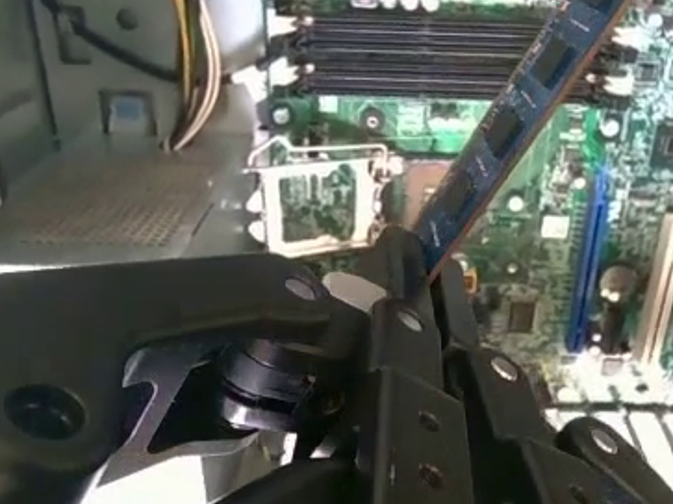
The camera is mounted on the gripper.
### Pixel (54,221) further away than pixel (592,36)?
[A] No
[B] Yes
B

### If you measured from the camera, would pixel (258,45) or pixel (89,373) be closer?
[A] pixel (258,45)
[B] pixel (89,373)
B

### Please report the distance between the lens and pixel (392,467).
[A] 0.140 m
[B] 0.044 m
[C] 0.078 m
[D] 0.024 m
C

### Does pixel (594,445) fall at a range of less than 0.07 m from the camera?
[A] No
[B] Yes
A

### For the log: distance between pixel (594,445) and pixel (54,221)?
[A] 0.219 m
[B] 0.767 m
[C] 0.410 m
A

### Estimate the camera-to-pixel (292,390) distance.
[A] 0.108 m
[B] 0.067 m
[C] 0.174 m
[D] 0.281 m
A

